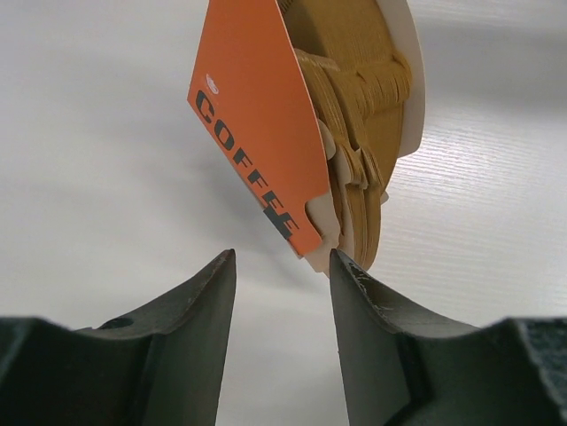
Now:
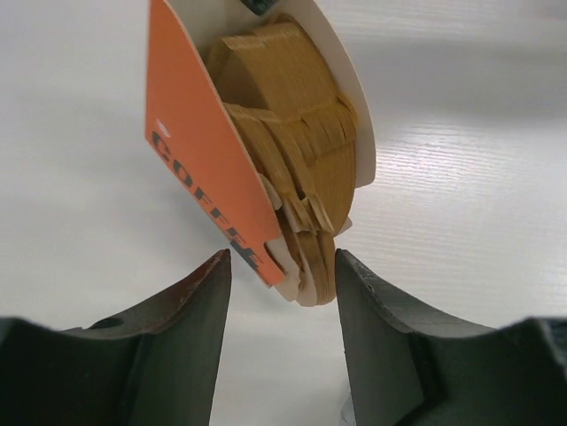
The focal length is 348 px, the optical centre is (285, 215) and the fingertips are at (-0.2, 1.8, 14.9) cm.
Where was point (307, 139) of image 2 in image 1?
[363, 92]
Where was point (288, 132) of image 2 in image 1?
[346, 81]
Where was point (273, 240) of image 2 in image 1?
[317, 197]
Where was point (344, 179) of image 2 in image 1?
[389, 144]
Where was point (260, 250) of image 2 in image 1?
[298, 213]
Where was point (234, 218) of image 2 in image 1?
[274, 179]
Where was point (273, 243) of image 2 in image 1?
[316, 202]
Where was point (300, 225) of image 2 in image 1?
[352, 175]
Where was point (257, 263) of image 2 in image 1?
[291, 229]
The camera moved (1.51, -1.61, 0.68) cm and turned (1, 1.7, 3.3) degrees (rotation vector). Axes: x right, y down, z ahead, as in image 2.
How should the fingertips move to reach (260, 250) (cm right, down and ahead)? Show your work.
Same point in image 1: (298, 213)
Lens distortion: small
With the camera's turn undone = (298, 213) rotated by (-1, -1.7, -3.3) degrees = (288, 219)
Parallax in y = 219 - 250 = -31 px
Pixels from centre = 219 - 215 = 4 px
Depth = (focal length * move down - pixels from centre * move ahead) / parallax = (348 * (-1.61) - 4 * 0.68) / (-31) = (-560.28 - 2.72) / (-31) = -563 / (-31) = 18.2 cm
Right of the camera = (x - centre x) * depth / focal length = (260 - 285) * 18.2 / 348 = -1.3 cm
Down from the camera = (y - centre y) * depth / focal length = (250 - 215) * 18.2 / 348 = 1.8 cm
From the fingertips = (right, down, depth) - fingertips = (-1.3, 1.8, 18.2) - (-0.2, 1.8, 14.9) = (-1.1, 0.0, 3.3) cm
Between the fingers? no
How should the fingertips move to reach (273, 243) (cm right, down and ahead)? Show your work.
Same point in image 1: (316, 202)
Lens distortion: small
With the camera's turn undone = (316, 202) rotated by (-1, -1.7, -3.3) degrees = (305, 207)
Parallax in y = 207 - 243 = -36 px
Pixels from centre = 207 - 215 = -8 px
Depth = (focal length * move down - pixels from centre * move ahead) / parallax = (348 * (-1.61) - (-8) * 0.68) / (-36) = (-560.28 - (-5.44)) / (-36) = -554.84 / (-36) = 15.4 cm
Right of the camera = (x - centre x) * depth / focal length = (273 - 285) * 15.4 / 348 = -0.5 cm
Down from the camera = (y - centre y) * depth / focal length = (243 - 215) * 15.4 / 348 = 1.2 cm
From the fingertips = (right, down, depth) - fingertips = (-0.5, 1.2, 15.4) - (-0.2, 1.8, 14.9) = (-0.3, -0.6, 0.5) cm
Between the fingers? maybe
